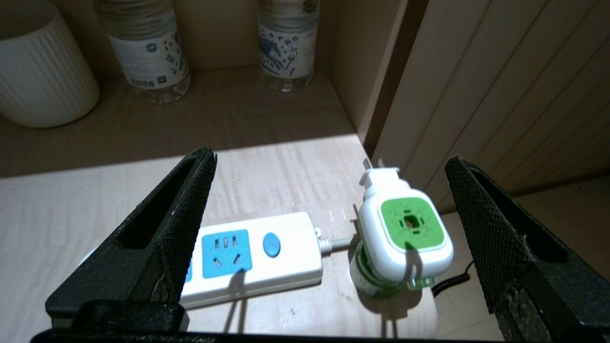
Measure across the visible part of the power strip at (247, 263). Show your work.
Physical size ≈ 5.8 cm
Opposite edges: (239, 221), (253, 295)
Size in the image = √((253 − 239)² + (295 − 221)²) = 75 px
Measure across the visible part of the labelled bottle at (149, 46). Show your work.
Physical size ≈ 6.7 cm
Opposite edges: (116, 55), (180, 38)
Size in the image = √((180 − 116)² + (55 − 38)²) = 66 px
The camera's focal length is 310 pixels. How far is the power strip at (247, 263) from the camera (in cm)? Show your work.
Depth = focal length × physical size ÷ size in the image = 310 × 5.8 ÷ 75 = 24.0 cm
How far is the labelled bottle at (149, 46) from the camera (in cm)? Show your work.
Depth = focal length × physical size ÷ size in the image = 310 × 6.7 ÷ 66 = 31.5 cm
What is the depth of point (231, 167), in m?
0.321
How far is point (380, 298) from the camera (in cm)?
24.6
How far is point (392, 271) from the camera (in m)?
0.182
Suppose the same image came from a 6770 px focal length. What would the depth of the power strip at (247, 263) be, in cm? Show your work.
Depth = focal length × physical size ÷ size in the image = 6770 × 5.8 ÷ 75 = 523.5 cm
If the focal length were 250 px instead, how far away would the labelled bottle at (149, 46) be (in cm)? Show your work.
Depth = focal length × physical size ÷ size in the image = 250 × 6.7 ÷ 66 = 25.4 cm
